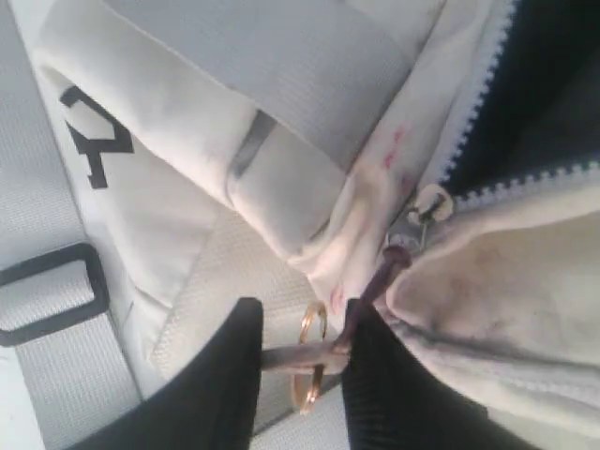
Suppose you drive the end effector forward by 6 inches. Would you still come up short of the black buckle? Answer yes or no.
no
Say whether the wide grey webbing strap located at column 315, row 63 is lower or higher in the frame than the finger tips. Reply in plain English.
In the frame, the wide grey webbing strap located at column 315, row 63 appears higher than the finger tips.
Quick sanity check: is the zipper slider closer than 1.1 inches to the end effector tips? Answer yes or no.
no
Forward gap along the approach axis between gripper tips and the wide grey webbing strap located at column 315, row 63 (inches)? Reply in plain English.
The fingertips would draw even with the wide grey webbing strap located at column 315, row 63 after a forward move of 1.7 inches.
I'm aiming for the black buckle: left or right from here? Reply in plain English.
In the photo, the black buckle is found to the left of the gripper.
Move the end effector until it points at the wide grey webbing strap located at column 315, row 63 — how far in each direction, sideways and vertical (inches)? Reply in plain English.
Centering the claw on the wide grey webbing strap located at column 315, row 63 means moving it 0.1 inches right and 2.5 inches up.
